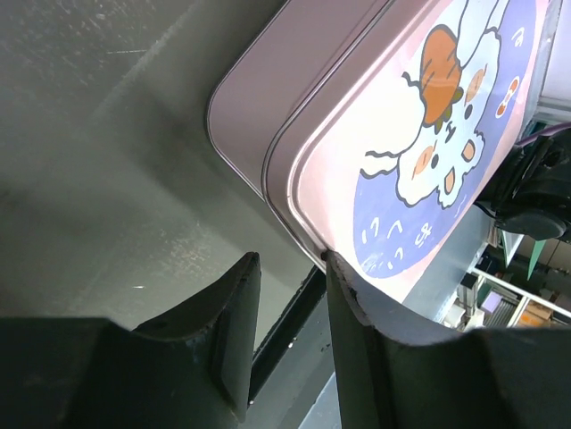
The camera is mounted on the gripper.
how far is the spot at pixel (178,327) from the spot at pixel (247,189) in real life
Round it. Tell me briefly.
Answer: Around 4 inches.
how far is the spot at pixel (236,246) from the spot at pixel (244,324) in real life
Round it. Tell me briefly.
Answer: Around 4 inches.
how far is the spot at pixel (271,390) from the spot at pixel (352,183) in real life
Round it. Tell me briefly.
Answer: Around 9 inches.
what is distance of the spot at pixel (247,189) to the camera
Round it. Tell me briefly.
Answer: About 7 inches.
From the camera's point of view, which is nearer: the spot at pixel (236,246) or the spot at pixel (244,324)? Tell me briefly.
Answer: The spot at pixel (244,324), by the look of it.
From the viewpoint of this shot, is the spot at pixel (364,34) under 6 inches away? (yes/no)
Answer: yes
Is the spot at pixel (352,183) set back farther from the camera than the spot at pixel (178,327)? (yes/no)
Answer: yes
